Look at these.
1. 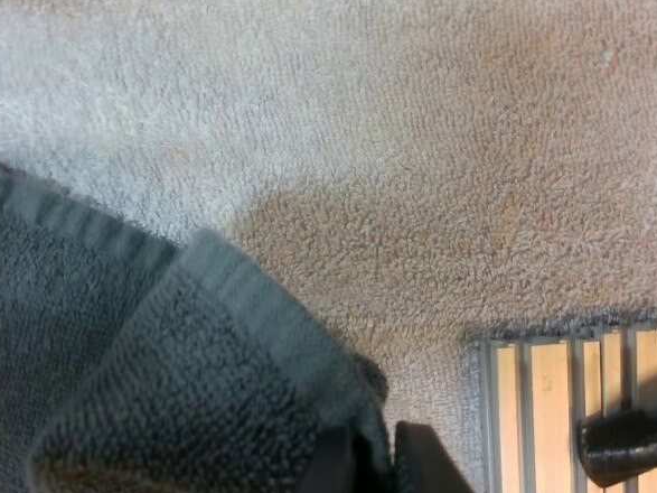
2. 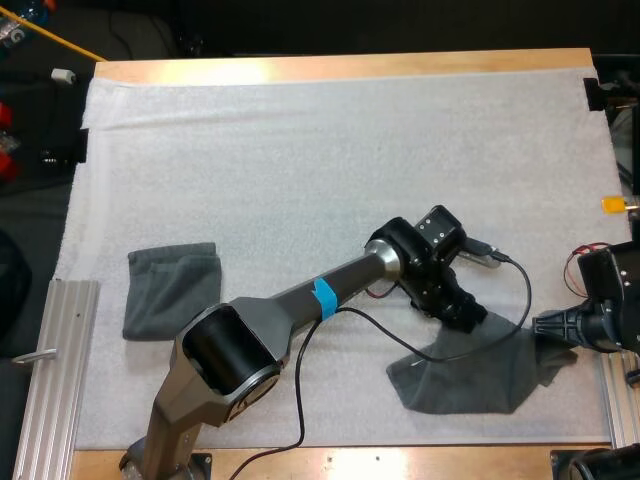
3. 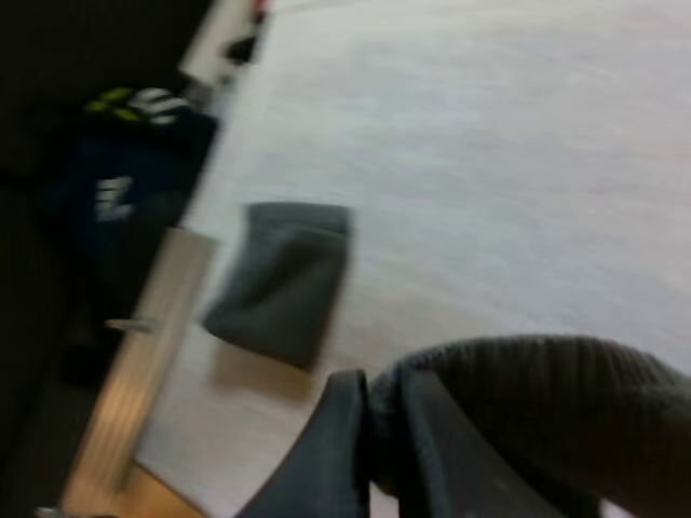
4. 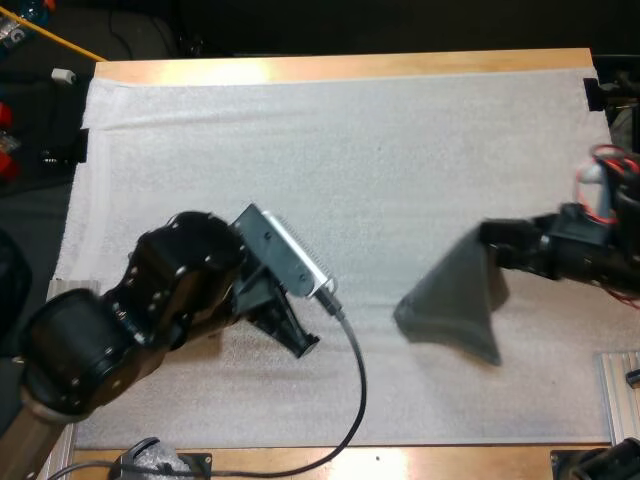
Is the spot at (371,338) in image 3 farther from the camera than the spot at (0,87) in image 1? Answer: yes
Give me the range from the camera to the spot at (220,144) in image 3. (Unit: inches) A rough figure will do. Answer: 33in
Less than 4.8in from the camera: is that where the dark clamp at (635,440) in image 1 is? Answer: no
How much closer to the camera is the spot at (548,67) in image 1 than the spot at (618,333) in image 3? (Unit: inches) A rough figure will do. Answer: 9in
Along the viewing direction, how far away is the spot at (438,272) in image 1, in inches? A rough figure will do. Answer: 9in
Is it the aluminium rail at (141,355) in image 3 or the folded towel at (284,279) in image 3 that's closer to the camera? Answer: the folded towel
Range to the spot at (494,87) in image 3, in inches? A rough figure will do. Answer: 23in
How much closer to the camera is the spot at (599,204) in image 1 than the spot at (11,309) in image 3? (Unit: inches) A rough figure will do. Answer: 42in
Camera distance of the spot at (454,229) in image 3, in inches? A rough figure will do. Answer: 23in
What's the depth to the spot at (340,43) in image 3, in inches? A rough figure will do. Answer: 30in
